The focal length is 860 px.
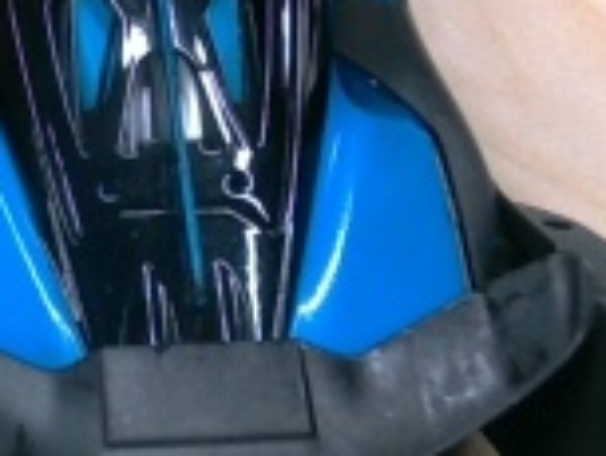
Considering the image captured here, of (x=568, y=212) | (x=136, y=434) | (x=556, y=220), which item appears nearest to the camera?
(x=136, y=434)

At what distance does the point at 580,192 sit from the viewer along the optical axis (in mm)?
130

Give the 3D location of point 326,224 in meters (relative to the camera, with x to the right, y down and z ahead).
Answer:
(0.002, 0.000, 0.088)

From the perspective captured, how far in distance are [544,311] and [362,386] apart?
15 millimetres

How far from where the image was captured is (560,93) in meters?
0.138

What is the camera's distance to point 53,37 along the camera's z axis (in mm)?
88

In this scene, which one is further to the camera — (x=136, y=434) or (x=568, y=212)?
(x=568, y=212)

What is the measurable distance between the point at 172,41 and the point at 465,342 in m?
0.042

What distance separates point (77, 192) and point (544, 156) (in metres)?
0.073

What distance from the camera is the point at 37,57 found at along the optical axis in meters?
0.088

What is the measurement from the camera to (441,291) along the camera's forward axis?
8.3 cm

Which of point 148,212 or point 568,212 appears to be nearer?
point 148,212

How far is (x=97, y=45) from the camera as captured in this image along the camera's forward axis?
89 millimetres

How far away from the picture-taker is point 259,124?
0.090 m

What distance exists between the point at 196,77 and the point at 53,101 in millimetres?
15

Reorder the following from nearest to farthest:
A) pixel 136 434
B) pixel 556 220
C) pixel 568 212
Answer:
pixel 136 434
pixel 556 220
pixel 568 212

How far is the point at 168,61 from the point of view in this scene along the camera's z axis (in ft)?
0.292

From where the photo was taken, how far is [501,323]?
0.073m

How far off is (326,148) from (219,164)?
1.2 centimetres

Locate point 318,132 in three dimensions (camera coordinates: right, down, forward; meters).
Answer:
(0.001, -0.010, 0.092)

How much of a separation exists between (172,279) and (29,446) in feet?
0.070

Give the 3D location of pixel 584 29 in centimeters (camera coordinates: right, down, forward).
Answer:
(4.2, -3.1, 14.6)
